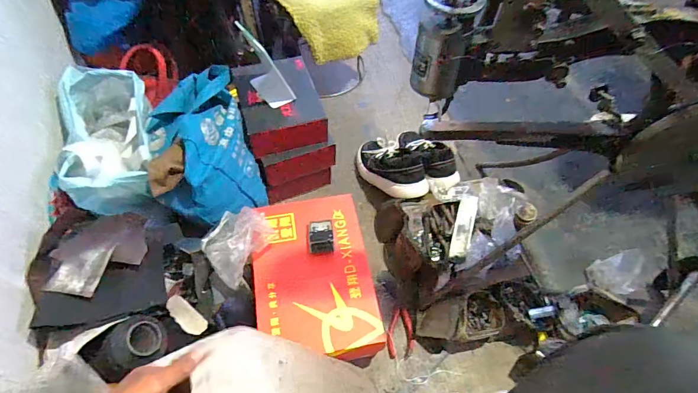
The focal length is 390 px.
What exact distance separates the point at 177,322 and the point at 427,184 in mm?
559

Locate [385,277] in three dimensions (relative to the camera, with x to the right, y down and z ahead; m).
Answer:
(0.080, 0.174, 0.829)

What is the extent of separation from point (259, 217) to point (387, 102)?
524 millimetres

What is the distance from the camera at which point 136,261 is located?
0.631 meters

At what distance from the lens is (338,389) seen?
52.9cm

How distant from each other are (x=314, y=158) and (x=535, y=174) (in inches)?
22.27

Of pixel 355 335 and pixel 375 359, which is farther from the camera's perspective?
pixel 375 359

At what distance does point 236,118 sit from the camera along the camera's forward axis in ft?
2.403

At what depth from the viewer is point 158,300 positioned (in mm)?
638

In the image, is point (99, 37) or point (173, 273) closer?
point (173, 273)

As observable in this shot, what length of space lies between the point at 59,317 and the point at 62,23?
569 millimetres

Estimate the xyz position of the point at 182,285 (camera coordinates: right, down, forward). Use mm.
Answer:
(-288, 154, 666)

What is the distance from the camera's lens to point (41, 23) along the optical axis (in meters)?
0.677

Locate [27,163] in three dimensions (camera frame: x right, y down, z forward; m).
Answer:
(-0.508, -0.052, 0.609)

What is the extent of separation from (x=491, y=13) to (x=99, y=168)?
65.3 cm

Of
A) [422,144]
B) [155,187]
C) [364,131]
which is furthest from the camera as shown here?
[364,131]

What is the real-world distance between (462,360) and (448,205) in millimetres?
309

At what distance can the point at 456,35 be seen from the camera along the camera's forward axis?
0.391 meters

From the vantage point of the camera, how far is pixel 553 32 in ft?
1.270

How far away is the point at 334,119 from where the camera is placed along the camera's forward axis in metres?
1.058

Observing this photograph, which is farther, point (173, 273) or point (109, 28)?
point (109, 28)

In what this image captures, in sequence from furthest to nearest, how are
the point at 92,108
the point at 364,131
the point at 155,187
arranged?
the point at 364,131, the point at 92,108, the point at 155,187

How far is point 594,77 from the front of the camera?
50.7 centimetres
